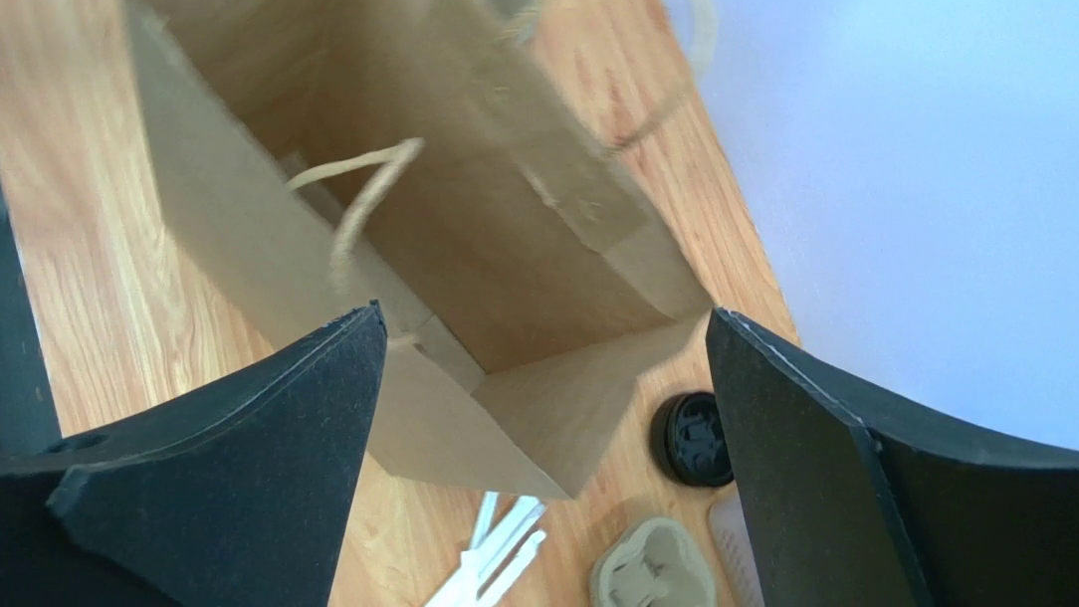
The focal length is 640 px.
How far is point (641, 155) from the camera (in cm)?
74.2
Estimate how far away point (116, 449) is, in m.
0.069
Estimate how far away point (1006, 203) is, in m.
0.560
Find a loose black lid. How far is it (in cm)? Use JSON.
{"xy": [691, 440], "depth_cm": 61.7}
